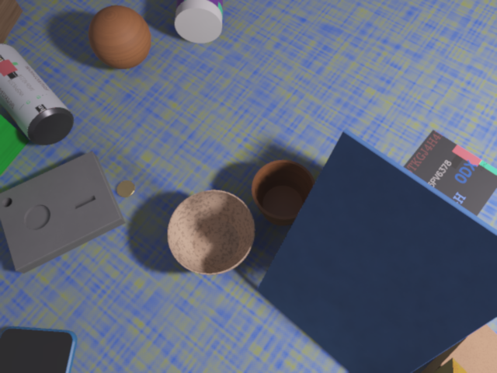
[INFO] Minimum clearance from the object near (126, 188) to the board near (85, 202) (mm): 5
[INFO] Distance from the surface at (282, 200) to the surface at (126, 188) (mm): 171
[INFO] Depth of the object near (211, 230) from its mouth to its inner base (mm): 39
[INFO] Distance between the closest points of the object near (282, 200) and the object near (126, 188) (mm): 137
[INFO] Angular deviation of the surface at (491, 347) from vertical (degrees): 90
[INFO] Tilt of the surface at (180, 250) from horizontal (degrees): 67
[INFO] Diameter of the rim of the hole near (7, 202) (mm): 11
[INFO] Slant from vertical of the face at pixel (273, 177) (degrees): 10
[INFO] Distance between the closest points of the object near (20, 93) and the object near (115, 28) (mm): 66
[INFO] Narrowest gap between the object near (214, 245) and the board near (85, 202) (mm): 65
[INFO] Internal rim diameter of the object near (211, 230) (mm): 80
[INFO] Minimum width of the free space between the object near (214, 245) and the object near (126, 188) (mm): 78
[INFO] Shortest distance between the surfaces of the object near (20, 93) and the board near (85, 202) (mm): 35
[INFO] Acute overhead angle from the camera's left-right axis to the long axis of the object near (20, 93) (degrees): 47
